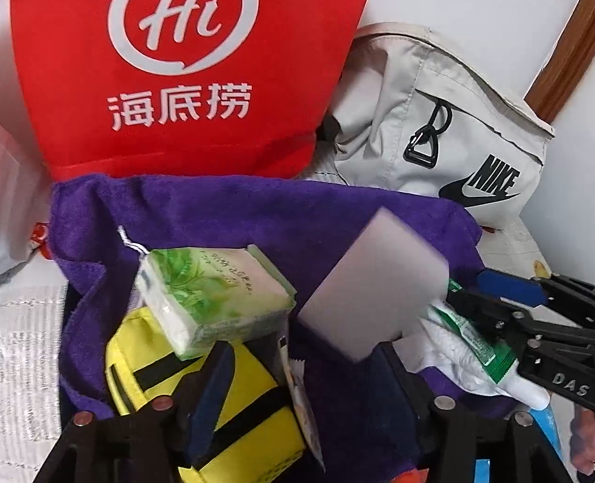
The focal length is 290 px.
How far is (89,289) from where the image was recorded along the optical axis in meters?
0.133

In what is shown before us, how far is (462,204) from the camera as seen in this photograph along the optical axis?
0.897 ft

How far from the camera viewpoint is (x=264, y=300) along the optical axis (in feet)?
0.469

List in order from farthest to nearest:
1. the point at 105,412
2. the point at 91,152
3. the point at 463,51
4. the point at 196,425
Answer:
the point at 463,51 → the point at 91,152 → the point at 105,412 → the point at 196,425

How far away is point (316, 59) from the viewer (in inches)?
6.65

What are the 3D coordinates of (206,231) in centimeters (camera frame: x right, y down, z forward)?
(-6.5, -0.8, 20.1)

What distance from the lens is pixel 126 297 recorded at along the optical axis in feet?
0.518

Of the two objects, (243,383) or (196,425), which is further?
(243,383)

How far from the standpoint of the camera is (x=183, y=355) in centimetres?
10.8

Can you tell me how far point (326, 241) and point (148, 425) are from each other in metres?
0.192

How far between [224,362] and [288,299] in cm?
6.5

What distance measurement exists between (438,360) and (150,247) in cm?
22.6

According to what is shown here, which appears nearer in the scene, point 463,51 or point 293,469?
point 293,469

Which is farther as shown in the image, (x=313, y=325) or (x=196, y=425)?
(x=313, y=325)

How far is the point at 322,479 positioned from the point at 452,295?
14.2cm

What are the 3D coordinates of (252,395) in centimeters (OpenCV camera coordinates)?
(-2.2, 7.1, 11.8)

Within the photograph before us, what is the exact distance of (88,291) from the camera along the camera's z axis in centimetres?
13.1

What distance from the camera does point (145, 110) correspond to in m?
0.156

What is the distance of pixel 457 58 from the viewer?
0.184m

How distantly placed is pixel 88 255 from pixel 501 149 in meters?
0.379

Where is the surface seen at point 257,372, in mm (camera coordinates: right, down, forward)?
(-20, 63, 128)

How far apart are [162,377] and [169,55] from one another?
0.180 metres

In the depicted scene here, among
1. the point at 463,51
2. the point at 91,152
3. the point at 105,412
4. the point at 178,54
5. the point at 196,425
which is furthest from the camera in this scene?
the point at 463,51
